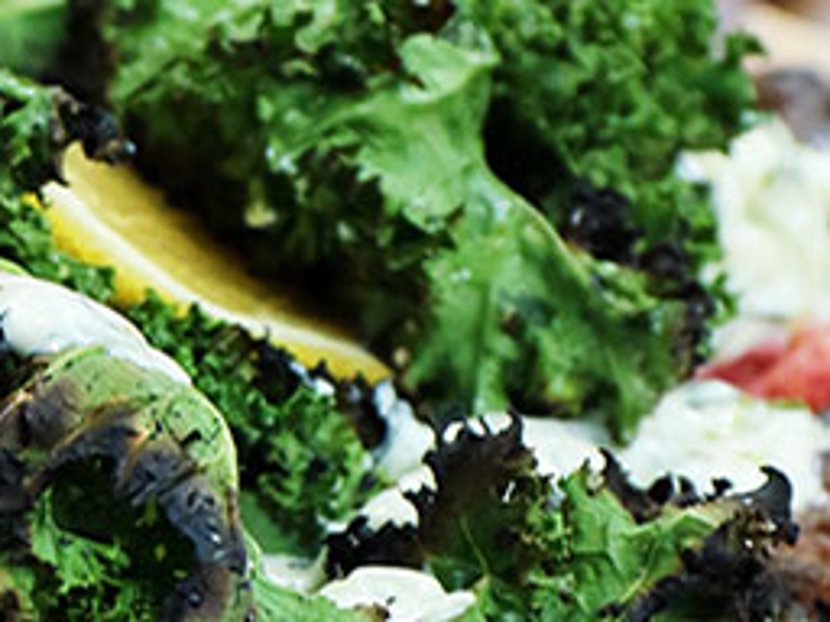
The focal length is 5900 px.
Query: Compare the depth of the curly kale leaf at (27, 613) and the lemon slice at (183, 264); which is closer to the camera?
Result: the curly kale leaf
Query: Next, the distance between point (594, 92) and the lemon slice at (183, 264).
Result: 5.8 centimetres
Query: If I'm looking through this camera, how far away is point (594, 92)?
Result: 72.7 centimetres
Query: What's the distance to point (150, 43) from the camera position?
Result: 74.4 centimetres
Query: How far is point (462, 594) from me, looking through this camera?
Result: 65.3 centimetres
Query: Let me know the depth of point (325, 53).
Result: 70.7 centimetres
